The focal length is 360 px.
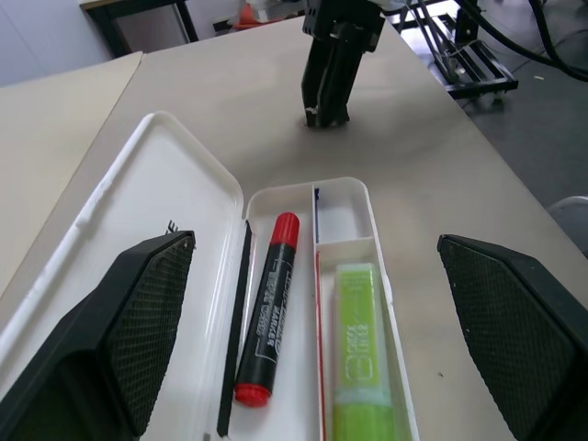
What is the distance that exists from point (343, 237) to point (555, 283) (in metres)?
0.17

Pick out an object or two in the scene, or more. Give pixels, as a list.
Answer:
- grey floor (541, 139)

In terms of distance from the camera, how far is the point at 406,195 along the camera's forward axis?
10.11 inches

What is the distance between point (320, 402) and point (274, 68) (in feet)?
1.38

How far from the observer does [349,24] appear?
10.10 inches

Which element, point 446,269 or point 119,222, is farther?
point 119,222

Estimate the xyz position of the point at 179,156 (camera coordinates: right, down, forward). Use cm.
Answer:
(-6.8, -4.1, 21.5)

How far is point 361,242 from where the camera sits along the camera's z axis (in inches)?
8.16

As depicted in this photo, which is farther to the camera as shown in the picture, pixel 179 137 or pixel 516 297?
pixel 179 137

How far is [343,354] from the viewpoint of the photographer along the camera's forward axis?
166 millimetres

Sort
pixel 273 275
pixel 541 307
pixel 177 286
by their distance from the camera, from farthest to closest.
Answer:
pixel 273 275 > pixel 177 286 > pixel 541 307

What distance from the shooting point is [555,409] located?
0.06 metres

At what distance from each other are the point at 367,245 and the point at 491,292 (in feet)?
0.43

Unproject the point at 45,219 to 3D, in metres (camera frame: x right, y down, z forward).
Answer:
(-0.235, -0.005, 0.337)

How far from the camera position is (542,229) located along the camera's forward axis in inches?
8.58

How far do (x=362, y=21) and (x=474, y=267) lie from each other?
0.23 meters

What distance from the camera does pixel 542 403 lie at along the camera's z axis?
0.202 ft

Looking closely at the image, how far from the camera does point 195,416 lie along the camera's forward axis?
0.16 meters
